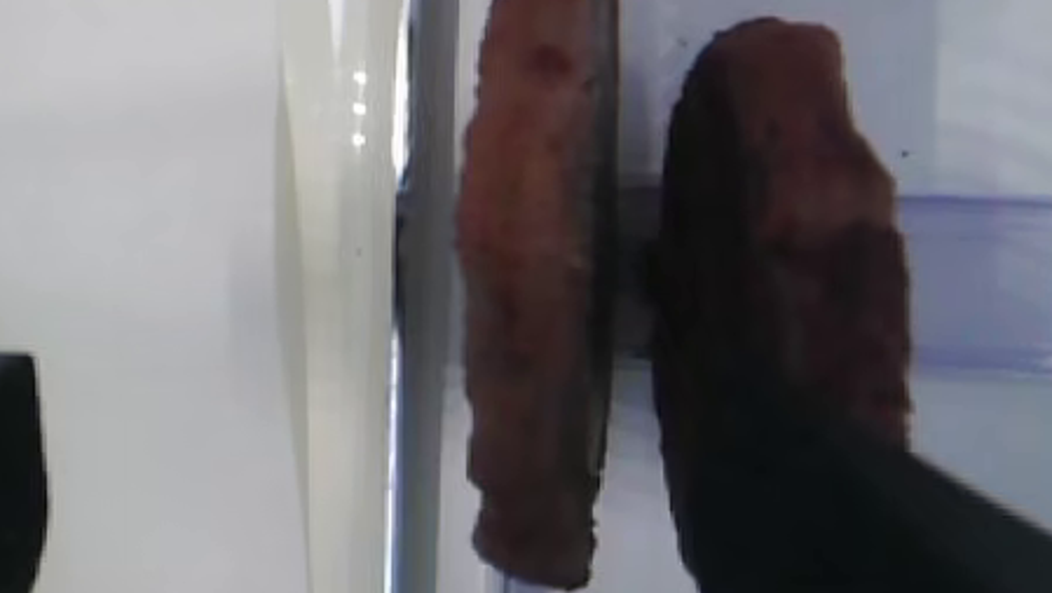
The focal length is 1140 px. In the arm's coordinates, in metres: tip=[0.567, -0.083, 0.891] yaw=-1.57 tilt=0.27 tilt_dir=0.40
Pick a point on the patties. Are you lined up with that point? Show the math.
Patties: at (542, 324)
Going straight down, the gripper lands at: (422, 249)
Offset right in the image ≈ 0.019 m
Offset up in the image ≈ 0.008 m, after correcting for the viewing angle (in raw pixels, the point is below the landing spot)
Image right, in the arm's axes = (cos(yaw), sin(yaw)) = (cos(-1.57), sin(-1.57)) = (0.001, -1.000)
Image up, in the arm's axes = (-sin(yaw), cos(yaw)) = (1.000, 0.001)
Move = offset right × image right + offset up × image up = 0.019 × (0.001, -1.000) + 0.008 × (1.000, 0.001) = (0.008, -0.019) m
Goal = tip + move = (0.567, -0.083) + (0.008, -0.019) = (0.575, -0.102) m
Length of the move = √(0.008² + (-0.019)²) = 0.021 m
Lined up (within 0.02 m)? 0.021 ≥ 0.02, so no
